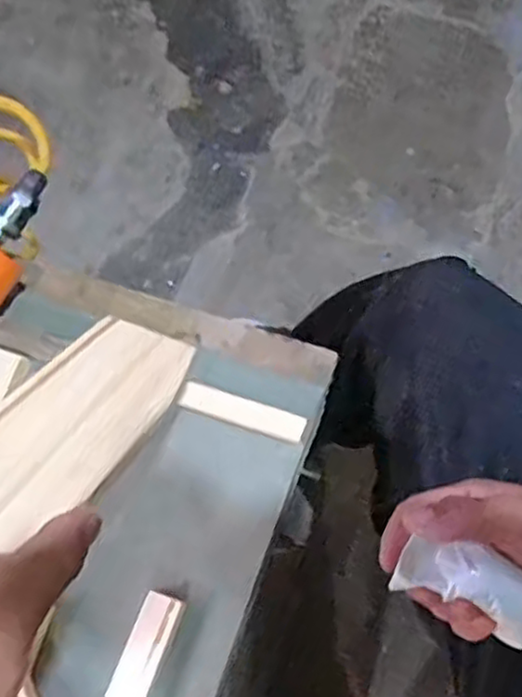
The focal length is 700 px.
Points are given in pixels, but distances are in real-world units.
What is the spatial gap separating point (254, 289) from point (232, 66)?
38.2cm

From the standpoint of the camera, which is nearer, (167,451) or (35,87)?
(167,451)

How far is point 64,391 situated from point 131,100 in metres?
0.937

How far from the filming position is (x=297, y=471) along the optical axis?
0.485 metres

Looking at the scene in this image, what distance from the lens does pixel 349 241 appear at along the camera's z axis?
1084 mm

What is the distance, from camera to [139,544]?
1.575ft

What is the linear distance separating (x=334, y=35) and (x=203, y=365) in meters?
0.892

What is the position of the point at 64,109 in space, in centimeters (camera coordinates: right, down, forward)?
(-29.5, -35.9, 123.2)

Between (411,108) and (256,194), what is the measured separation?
0.272 metres

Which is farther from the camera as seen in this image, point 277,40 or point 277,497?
point 277,40

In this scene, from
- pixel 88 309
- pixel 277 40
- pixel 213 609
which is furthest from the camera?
pixel 277 40

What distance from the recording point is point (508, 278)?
1001 mm

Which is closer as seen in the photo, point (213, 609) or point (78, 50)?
point (213, 609)

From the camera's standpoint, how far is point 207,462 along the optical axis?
1.625 ft

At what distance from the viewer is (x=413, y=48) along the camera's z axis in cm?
116.6

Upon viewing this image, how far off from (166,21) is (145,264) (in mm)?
432

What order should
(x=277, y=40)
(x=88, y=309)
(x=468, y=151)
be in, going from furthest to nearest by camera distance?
(x=277, y=40) > (x=468, y=151) > (x=88, y=309)

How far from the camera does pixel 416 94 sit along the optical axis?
1135mm

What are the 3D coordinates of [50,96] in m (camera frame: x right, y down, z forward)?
(-0.318, -0.382, 1.246)

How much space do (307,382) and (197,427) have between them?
83mm

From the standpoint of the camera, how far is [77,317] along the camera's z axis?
0.542 m

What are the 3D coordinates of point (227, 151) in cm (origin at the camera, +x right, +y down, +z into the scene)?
(-4.3, -29.3, 116.4)

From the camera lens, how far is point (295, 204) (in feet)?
3.627
